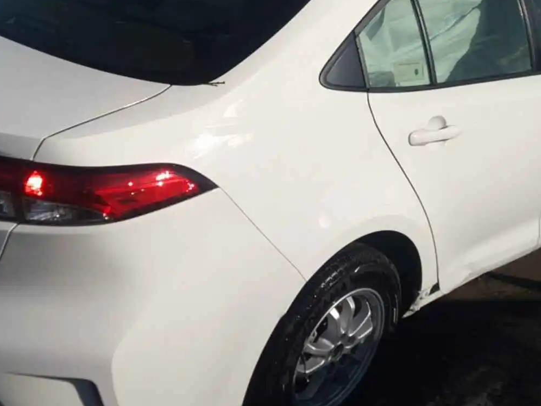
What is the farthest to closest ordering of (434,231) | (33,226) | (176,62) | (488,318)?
(488,318) > (434,231) > (176,62) > (33,226)

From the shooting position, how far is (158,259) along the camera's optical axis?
6.77ft

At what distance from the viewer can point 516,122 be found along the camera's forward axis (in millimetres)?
3150

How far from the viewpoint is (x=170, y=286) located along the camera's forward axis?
2087mm

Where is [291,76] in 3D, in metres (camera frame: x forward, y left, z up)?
(2.41, -0.06, 0.37)

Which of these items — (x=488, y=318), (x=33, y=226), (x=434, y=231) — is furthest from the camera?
(x=488, y=318)

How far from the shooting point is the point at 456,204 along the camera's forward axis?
9.68 feet

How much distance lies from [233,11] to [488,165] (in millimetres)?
1113

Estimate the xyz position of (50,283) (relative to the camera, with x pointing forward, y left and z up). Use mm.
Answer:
(2047, 549, -201)

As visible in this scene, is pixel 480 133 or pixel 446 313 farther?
pixel 446 313

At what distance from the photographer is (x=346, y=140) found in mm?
2497

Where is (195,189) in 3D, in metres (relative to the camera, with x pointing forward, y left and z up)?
(2.12, 0.19, 0.03)

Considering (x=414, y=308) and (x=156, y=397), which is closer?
(x=156, y=397)

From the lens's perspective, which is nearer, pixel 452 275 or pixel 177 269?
pixel 177 269

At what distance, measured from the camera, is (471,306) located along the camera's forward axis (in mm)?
3828

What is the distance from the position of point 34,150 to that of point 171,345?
61 cm

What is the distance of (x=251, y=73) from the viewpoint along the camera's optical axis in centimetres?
234

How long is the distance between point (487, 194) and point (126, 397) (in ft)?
5.33

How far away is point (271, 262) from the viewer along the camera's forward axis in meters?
2.29

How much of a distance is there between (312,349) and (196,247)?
750 mm

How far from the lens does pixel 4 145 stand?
2007 mm

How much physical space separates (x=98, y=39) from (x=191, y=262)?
88cm
